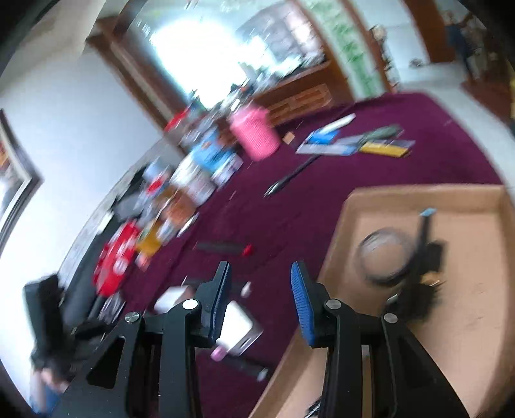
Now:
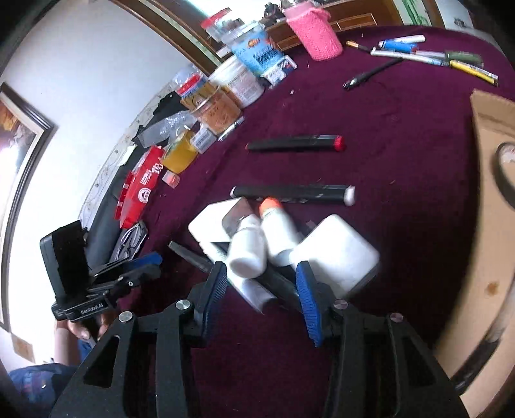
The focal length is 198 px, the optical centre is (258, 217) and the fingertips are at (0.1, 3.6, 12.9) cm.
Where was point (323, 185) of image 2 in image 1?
[232, 282]
